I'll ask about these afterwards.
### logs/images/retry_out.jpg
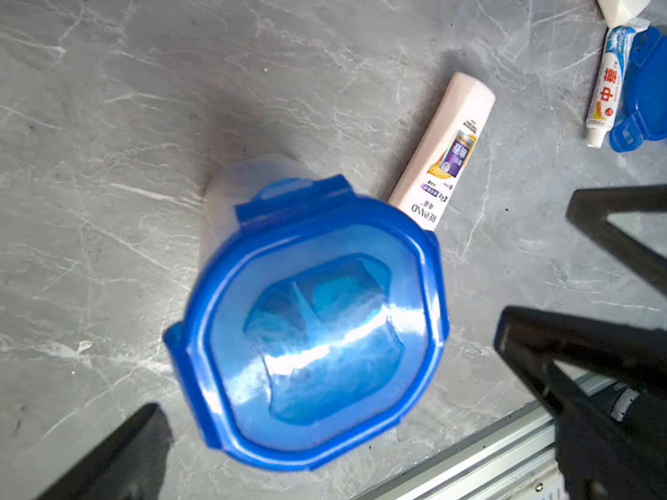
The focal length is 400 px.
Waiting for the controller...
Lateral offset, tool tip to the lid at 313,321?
left: 0.6 inches

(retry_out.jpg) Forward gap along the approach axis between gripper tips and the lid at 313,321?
1.0 inches

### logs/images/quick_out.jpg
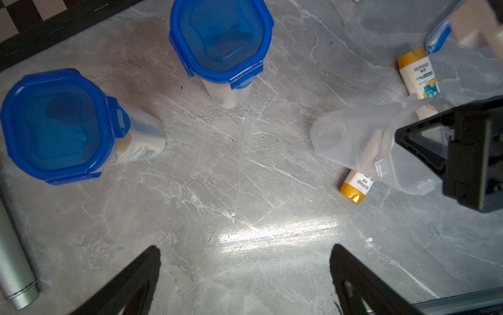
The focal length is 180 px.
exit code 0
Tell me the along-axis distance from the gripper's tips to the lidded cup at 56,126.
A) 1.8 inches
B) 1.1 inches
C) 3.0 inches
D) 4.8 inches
C

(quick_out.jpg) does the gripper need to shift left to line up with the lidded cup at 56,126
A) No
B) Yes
B

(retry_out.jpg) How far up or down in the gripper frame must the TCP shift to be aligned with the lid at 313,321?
up: 0.3 inches

